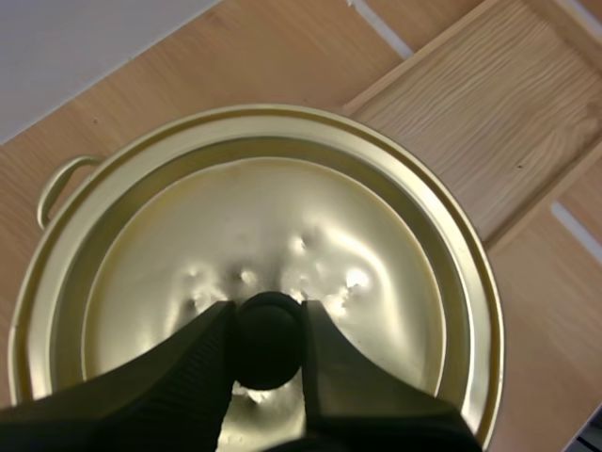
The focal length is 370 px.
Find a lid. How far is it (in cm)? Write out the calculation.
Position in the image: (237, 202)
Edges: (40, 243), (493, 285)
Span in pixels = √((493 - 40)² + (285 - 243)²) = 455 px
Real span ≈ 16.0 cm
Depth = focal length × real span / span in pixels = 370 × 16.0 / 455 = 13.0 cm
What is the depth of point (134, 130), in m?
0.285
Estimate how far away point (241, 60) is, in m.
0.304
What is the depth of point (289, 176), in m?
0.143
